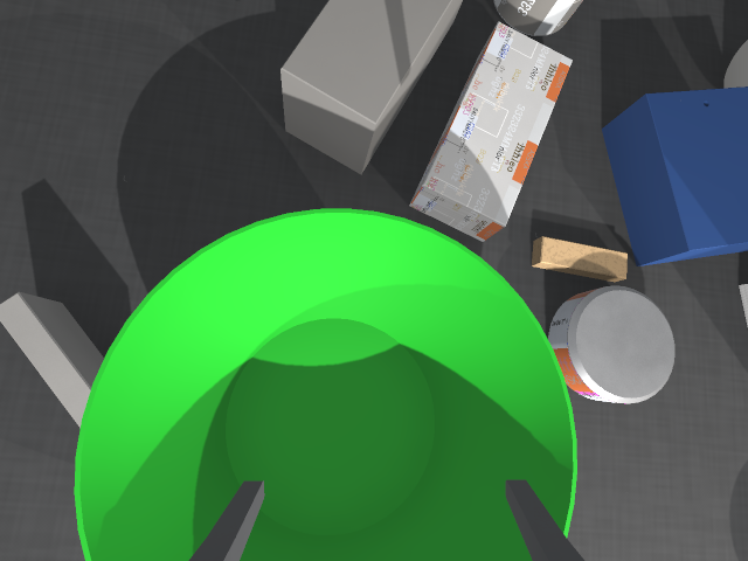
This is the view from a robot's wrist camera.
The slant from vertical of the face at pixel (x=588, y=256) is 90 deg.
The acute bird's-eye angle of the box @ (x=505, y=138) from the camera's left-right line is 65 deg.
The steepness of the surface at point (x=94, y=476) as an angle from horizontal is 74 deg.
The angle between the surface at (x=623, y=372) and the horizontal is 0 deg.
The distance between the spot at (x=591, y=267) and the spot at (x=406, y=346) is 159mm.
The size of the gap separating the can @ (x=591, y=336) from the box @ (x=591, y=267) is 11mm.
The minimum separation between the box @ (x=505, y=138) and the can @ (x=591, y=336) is 79mm.
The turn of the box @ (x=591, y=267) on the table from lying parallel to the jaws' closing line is 9 deg.
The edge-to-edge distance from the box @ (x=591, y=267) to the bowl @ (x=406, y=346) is 101mm.
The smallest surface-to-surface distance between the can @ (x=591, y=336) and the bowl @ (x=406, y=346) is 72mm.
